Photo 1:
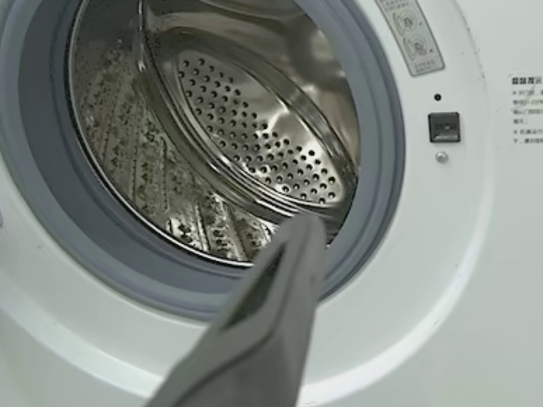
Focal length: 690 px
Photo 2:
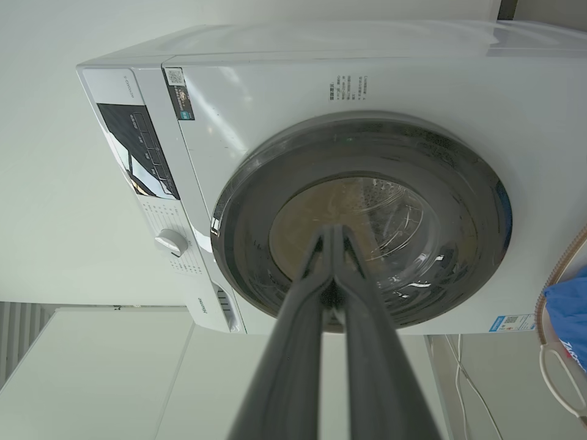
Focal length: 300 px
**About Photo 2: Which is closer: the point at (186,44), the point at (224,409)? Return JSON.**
{"result": "point at (186,44)"}

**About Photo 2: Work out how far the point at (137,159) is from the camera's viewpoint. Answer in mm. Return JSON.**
{"result_mm": 484}

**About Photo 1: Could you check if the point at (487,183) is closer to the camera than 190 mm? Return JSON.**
{"result": false}

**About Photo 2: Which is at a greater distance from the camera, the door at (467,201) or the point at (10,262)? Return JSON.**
{"result": "point at (10,262)"}

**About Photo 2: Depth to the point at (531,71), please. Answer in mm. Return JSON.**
{"result_mm": 330}

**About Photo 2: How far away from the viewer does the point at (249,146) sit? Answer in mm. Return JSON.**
{"result_mm": 427}

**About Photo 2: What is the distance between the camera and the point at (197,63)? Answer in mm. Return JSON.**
{"result_mm": 372}

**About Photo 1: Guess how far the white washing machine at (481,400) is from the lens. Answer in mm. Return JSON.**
{"result_mm": 532}

